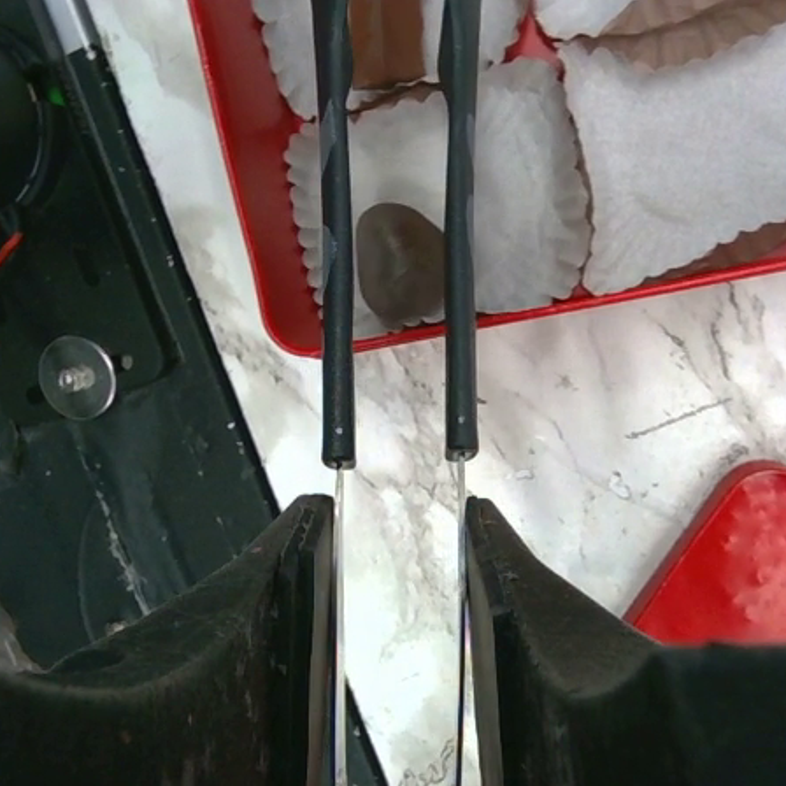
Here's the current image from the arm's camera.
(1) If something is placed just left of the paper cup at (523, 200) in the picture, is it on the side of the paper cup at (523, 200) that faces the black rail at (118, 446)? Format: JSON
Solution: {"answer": "yes"}
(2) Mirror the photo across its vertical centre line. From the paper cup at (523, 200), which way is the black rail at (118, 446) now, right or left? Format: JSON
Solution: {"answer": "right"}
